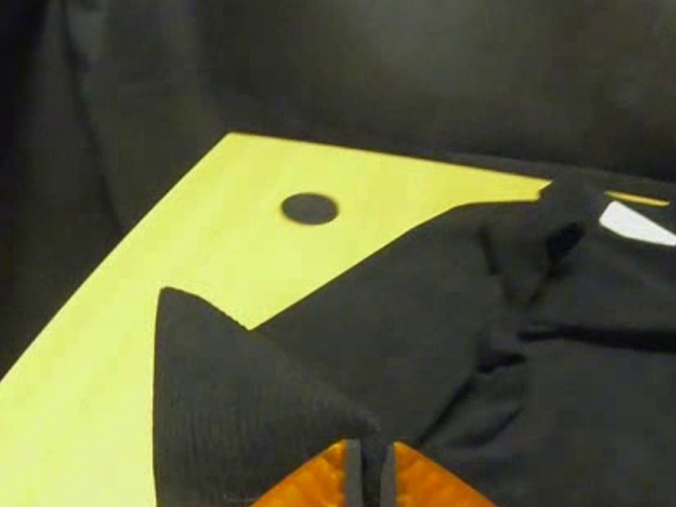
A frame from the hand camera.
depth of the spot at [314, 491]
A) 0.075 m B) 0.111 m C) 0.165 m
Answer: B
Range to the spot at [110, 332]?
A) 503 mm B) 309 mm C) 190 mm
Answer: B
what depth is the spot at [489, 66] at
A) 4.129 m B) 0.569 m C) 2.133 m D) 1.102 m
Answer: B
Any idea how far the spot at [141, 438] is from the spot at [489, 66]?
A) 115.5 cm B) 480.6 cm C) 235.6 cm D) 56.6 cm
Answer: D
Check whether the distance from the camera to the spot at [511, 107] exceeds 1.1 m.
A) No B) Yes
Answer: A
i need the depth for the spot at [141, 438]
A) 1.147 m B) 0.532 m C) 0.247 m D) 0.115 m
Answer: C
